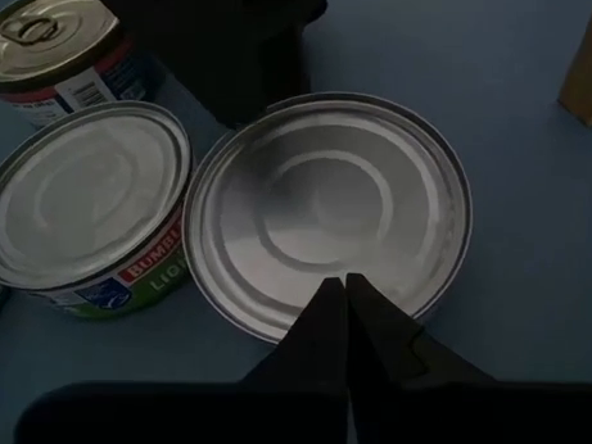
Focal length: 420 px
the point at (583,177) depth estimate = 158 mm
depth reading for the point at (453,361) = 62 mm
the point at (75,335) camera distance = 166 mm
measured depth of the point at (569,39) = 196 mm
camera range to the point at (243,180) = 148 mm
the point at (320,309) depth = 83 mm
